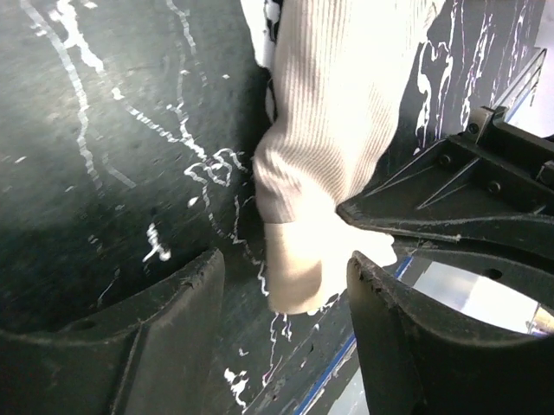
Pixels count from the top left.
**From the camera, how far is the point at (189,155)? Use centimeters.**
12.7 centimeters

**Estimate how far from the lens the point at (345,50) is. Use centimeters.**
13.1 centimeters

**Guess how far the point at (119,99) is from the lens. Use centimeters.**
10.4 centimeters

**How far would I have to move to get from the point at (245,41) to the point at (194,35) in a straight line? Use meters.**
0.022 meters

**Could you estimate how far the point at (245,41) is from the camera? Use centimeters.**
13.0 centimeters

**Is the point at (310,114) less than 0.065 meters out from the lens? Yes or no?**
no

